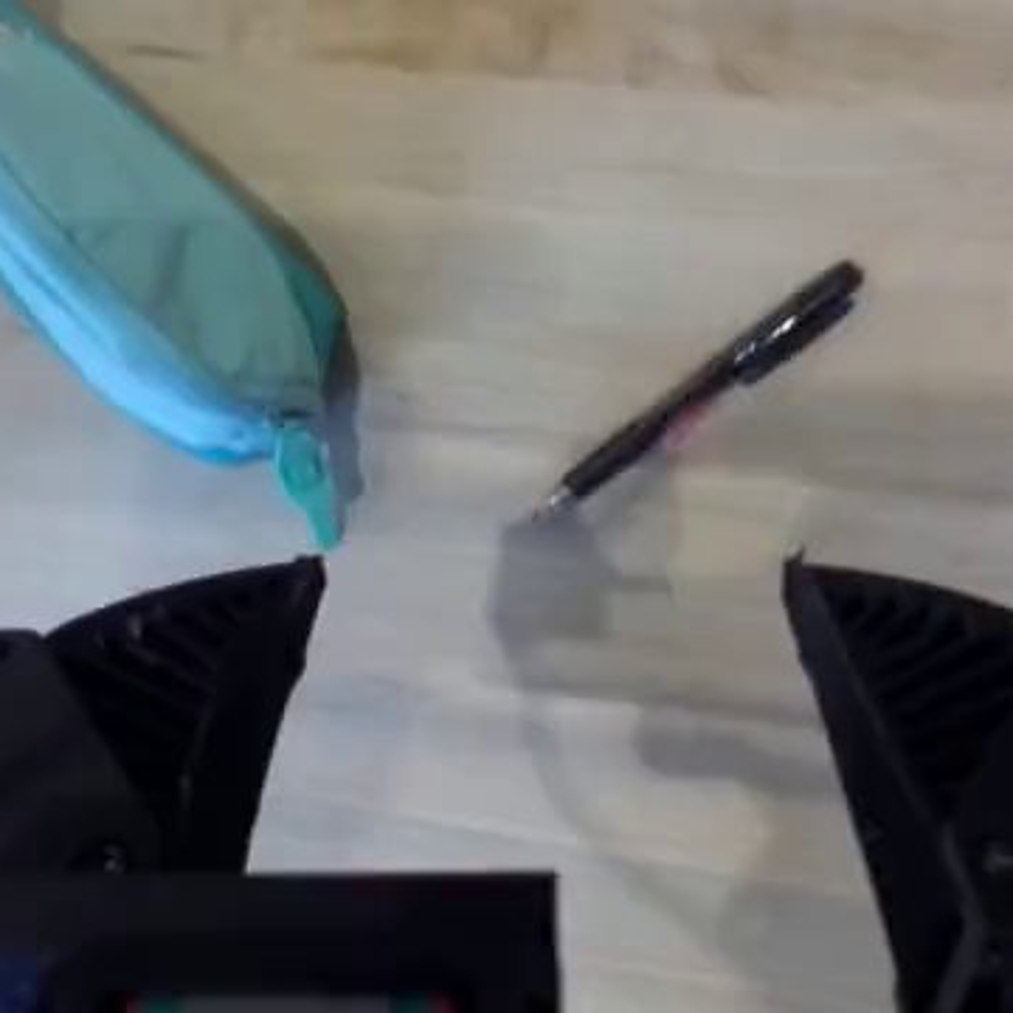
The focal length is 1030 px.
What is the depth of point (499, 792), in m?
0.39
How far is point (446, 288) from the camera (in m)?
0.39
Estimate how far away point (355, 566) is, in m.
0.39
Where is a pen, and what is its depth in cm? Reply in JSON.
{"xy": [716, 381], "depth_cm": 36.5}
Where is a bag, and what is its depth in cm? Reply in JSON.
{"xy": [83, 229], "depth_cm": 30.9}
